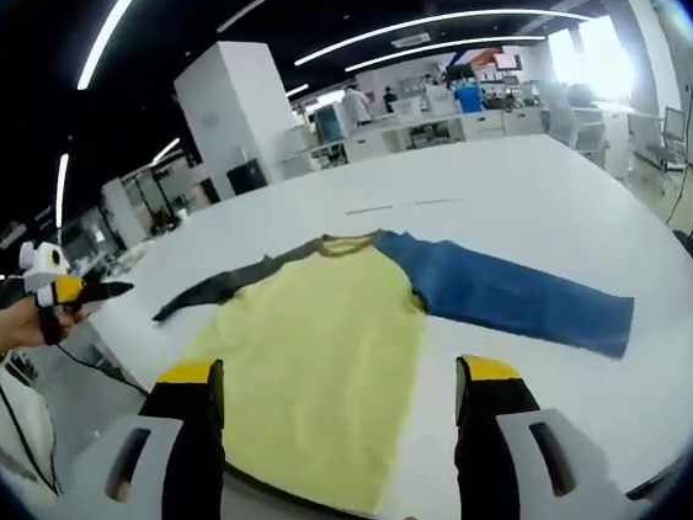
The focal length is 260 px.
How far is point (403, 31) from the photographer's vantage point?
3955 millimetres

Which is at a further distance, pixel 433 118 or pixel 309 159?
pixel 309 159

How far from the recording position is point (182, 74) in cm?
232.0

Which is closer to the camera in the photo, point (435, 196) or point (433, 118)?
point (435, 196)

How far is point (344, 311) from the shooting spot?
346 millimetres

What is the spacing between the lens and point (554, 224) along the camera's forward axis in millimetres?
332

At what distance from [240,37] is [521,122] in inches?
141.13

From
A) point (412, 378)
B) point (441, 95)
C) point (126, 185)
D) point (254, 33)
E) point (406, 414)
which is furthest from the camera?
point (126, 185)

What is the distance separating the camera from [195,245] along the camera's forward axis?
35.53 inches

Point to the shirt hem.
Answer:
[286,479]

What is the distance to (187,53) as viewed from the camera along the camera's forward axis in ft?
6.367

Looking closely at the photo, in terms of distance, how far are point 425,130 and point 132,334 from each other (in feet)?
16.898

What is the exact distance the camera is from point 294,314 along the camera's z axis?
372mm

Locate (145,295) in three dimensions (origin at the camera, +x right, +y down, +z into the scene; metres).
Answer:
(-0.647, 0.123, 0.658)

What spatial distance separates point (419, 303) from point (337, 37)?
5.309 metres

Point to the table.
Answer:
(540, 197)

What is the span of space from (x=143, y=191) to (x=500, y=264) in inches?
368.13

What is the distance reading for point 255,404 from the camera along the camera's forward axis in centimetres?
25.2

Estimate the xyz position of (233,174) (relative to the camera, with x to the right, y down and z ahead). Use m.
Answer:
(-1.296, -0.974, 2.676)
